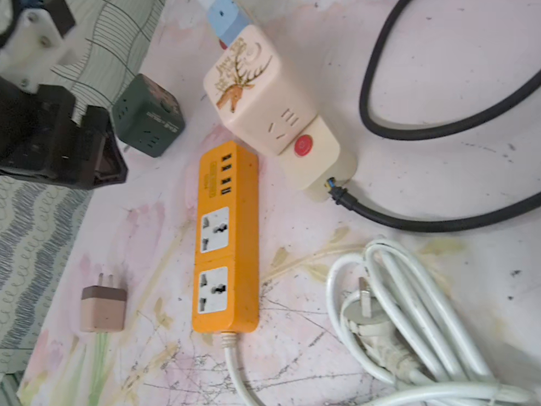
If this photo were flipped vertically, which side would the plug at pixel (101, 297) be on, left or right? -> Left
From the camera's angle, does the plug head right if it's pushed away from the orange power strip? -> No
